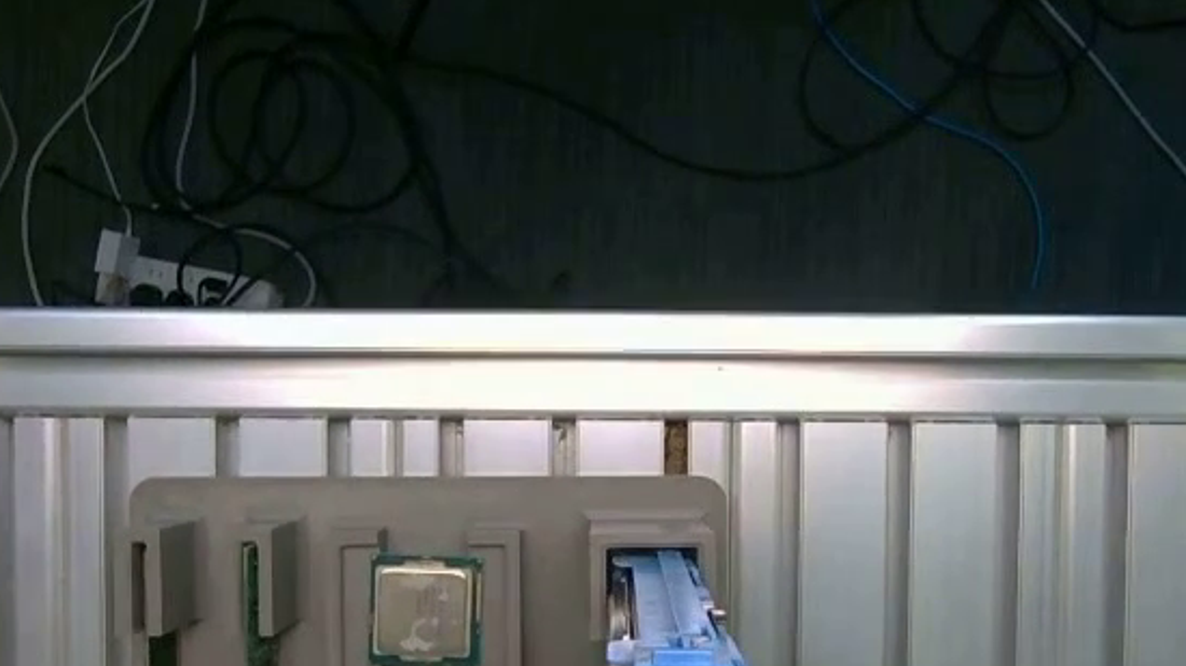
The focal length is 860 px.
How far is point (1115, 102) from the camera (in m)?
1.10
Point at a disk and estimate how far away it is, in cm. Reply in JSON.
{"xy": [667, 604], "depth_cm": 19.0}
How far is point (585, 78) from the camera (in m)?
1.08
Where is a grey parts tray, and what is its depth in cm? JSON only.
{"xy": [540, 524], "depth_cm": 29.3}
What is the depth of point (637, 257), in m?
1.09
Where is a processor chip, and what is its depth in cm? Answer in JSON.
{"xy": [425, 613], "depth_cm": 28.1}
